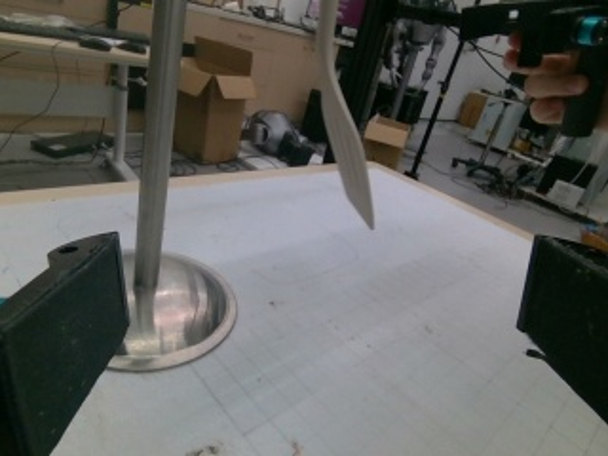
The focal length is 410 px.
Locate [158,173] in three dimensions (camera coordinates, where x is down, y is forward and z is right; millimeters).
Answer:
(-37, 274, -99)

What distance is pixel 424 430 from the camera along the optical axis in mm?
283

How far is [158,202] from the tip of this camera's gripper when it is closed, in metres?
0.20

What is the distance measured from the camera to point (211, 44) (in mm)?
2474

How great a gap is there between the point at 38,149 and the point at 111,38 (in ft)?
2.67

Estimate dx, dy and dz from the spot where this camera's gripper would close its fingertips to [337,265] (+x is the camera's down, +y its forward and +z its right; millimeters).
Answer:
(33, 344, 32)

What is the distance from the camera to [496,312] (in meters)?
0.45

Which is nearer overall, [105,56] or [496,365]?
[496,365]

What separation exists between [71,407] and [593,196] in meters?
4.15

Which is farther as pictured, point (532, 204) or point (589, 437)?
point (532, 204)

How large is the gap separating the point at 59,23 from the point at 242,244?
5.371ft

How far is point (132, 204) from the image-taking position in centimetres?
46.8

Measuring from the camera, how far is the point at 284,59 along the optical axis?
125.81 inches

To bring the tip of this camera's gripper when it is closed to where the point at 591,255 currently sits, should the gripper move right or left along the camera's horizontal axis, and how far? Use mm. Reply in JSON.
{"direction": "right", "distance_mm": 48}

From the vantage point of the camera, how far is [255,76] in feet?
10.10

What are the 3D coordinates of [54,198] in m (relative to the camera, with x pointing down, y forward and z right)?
(-0.032, 0.436, -0.274)

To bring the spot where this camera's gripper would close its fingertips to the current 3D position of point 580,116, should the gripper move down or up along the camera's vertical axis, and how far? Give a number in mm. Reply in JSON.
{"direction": "up", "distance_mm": 100}

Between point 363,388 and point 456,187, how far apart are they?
10.893 ft

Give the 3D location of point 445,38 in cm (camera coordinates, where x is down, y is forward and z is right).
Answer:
(-161.5, 357.3, 120.2)

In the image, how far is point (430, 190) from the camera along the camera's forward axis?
0.81 m

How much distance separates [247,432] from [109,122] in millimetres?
2421

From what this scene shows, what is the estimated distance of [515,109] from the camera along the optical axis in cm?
387.9

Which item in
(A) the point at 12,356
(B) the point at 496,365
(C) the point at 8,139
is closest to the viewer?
(A) the point at 12,356

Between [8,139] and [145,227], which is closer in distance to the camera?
[145,227]

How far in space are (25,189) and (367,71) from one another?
4.933 ft

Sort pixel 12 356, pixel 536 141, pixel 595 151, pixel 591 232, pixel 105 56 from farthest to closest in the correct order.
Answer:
pixel 536 141, pixel 595 151, pixel 591 232, pixel 105 56, pixel 12 356

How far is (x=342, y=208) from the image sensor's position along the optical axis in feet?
2.02
